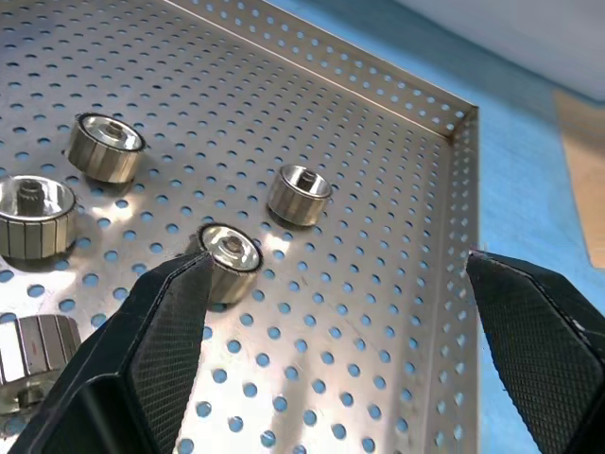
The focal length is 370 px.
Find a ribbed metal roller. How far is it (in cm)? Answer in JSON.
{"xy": [39, 215], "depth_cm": 15.6}
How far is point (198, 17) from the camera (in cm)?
33.5
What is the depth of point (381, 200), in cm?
26.4
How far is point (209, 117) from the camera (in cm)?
26.0
